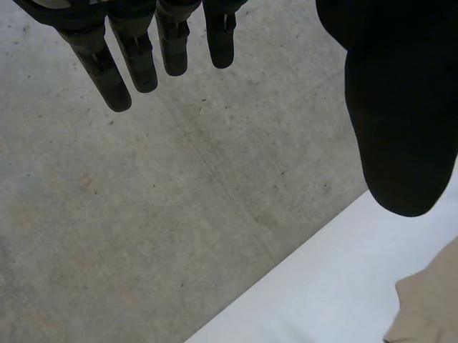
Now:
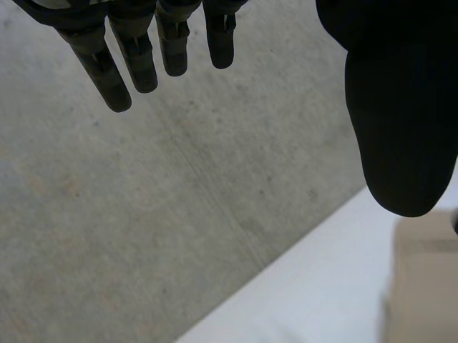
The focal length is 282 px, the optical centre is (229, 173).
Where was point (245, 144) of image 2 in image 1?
[257, 140]
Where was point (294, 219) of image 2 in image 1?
[308, 213]
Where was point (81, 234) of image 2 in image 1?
[100, 231]
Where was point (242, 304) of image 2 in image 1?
[259, 297]
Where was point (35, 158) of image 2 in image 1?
[55, 157]
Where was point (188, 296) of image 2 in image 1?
[205, 289]
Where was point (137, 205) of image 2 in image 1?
[154, 201]
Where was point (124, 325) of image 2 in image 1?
[144, 318]
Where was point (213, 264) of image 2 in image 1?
[229, 258]
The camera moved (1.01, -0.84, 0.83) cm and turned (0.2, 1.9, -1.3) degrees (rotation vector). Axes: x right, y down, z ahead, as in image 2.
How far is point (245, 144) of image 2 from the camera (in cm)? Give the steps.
Match in image 1: (257, 140)
Lens distortion: small
Corrected for the turn = (257, 140) rotated by (-0.2, -1.9, 1.3) degrees = (248, 142)
Disparity in x = 248 − 245 = 3 px, too small to triangulate
Depth ≈ 68.9 cm
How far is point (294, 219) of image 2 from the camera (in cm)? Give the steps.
Match in image 1: (308, 213)
Lens distortion: small
Corrected for the turn = (308, 213) rotated by (-0.2, -1.9, 1.3) degrees = (297, 215)
Disparity in y = 215 − 219 = -4 px, too small to triangulate
Depth ≈ 69.3 cm
